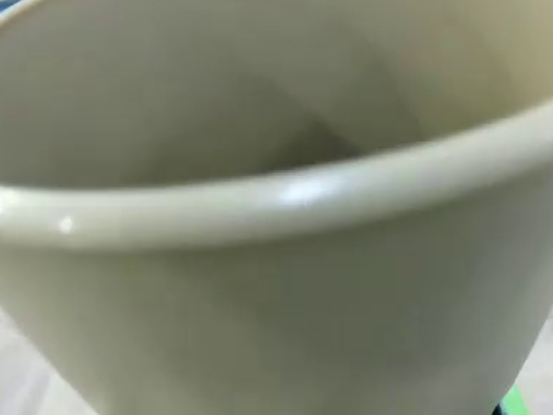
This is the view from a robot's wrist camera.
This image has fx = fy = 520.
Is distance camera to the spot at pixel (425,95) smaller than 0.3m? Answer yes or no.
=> Yes.
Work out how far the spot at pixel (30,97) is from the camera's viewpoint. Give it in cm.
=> Estimated at 8cm.
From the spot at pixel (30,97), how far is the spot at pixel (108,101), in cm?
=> They're about 2cm apart.
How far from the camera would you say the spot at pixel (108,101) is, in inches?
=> Roughly 4in from the viewpoint.
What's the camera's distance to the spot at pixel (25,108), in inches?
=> Approximately 3in.
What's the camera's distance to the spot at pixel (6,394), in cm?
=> About 19cm from the camera.
